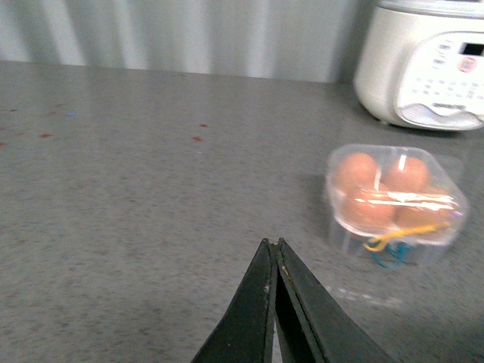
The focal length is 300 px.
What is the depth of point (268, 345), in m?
0.058
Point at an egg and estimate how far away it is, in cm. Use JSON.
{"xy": [357, 170], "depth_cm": 27.9}
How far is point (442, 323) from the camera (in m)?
0.218
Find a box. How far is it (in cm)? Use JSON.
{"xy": [392, 194], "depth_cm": 24.0}
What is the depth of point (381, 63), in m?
0.473
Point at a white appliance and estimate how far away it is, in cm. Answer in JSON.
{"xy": [419, 79], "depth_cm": 43.5}
